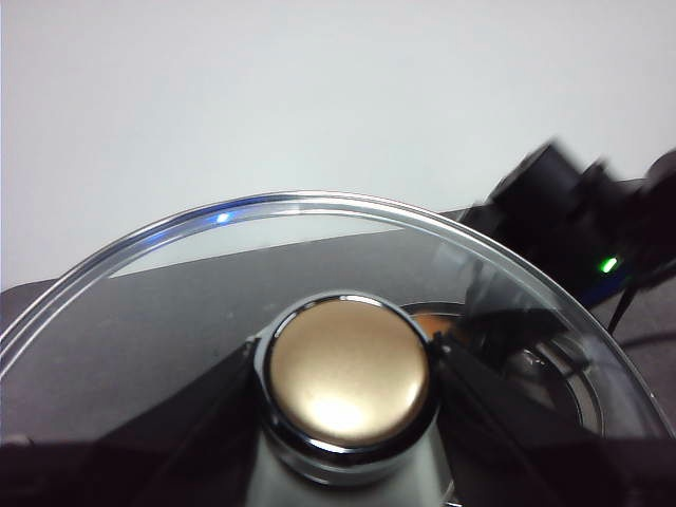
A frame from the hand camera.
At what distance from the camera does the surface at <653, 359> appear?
622 millimetres.
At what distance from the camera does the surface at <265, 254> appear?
740 millimetres.
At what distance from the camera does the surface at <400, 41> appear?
747 millimetres.
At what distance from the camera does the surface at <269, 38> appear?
702 millimetres.
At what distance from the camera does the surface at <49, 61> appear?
657 millimetres.
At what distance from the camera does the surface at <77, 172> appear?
737 millimetres.
